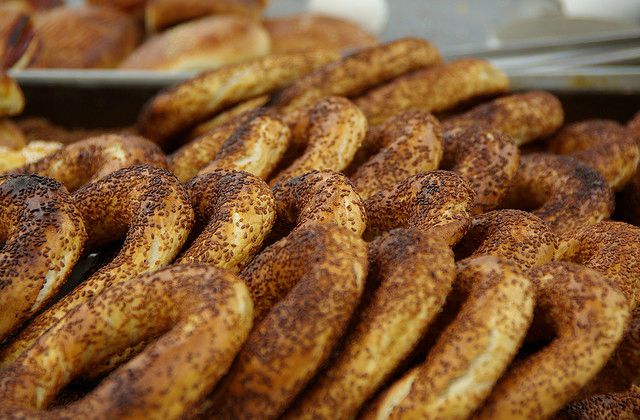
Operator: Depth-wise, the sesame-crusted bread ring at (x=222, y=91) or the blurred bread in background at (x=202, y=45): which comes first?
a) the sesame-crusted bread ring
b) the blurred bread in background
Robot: a) the sesame-crusted bread ring
